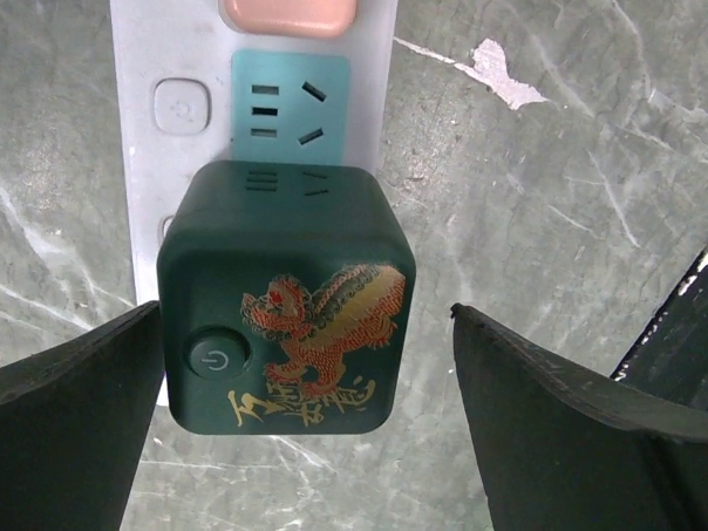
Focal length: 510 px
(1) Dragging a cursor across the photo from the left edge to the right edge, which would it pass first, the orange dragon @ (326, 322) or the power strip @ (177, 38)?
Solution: The power strip
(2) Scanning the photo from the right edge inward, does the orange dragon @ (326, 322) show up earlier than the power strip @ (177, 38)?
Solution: Yes
